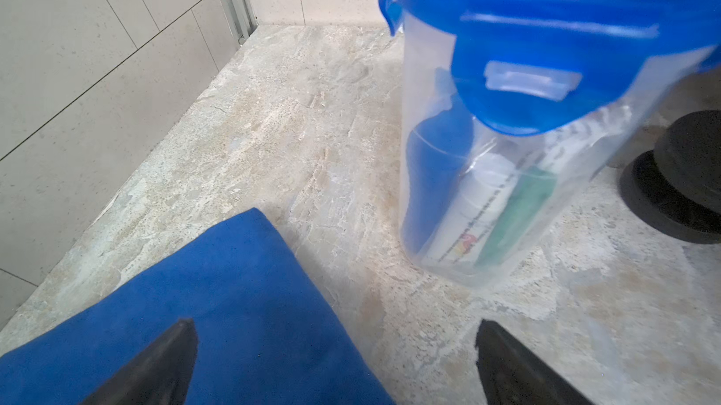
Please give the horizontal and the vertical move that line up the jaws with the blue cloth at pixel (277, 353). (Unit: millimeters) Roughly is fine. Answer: Left: 27 mm and down: 50 mm
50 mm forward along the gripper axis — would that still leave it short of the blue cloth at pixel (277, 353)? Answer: No
